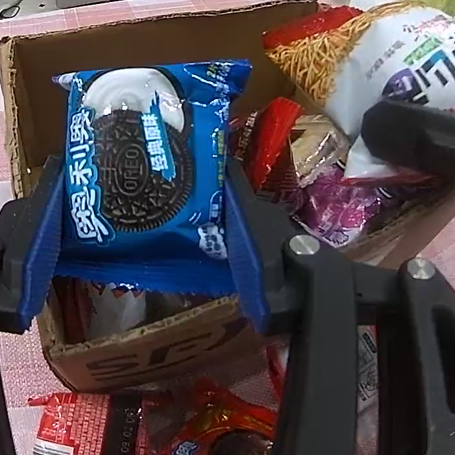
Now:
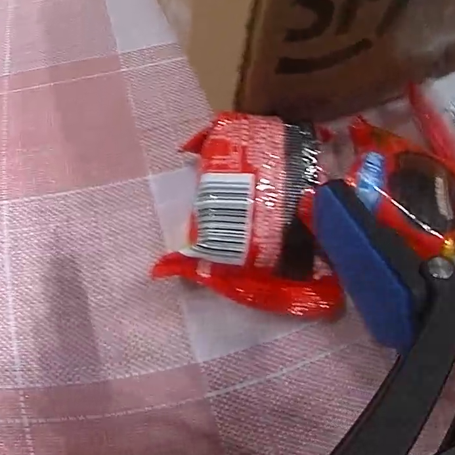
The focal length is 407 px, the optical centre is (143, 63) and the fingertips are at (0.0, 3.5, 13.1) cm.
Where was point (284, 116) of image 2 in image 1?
[115, 393]
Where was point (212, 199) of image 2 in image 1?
out of view
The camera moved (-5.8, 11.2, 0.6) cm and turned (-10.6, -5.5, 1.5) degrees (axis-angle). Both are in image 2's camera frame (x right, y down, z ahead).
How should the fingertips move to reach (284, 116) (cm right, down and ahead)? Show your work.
Match in image 1: (115, 393)
Lens distortion: too large to triangulate
Estimated depth ≈ 17.3 cm
Right of the camera ≈ 6.3 cm
Down from the camera ≈ 2.4 cm
From the fingertips = (right, down, depth) − fingertips = (6.3, 2.4, 17.3) − (0.0, 3.5, 13.1) = (6.3, -1.1, 4.2) cm
Would closing now pinch that exact spot? no
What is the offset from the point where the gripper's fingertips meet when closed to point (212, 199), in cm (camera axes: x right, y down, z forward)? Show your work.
Match in image 1: out of view, so can't triangulate
Estimated depth ≈ 13.4 cm
Right of the camera ≈ 2.4 cm
Down from the camera ≈ 4.7 cm
From the fingertips = (right, down, depth) − fingertips = (2.4, 4.7, 13.4) − (0.0, 3.5, 13.1) = (2.4, 1.2, 0.3) cm
Would closing now pinch that exact spot? maybe
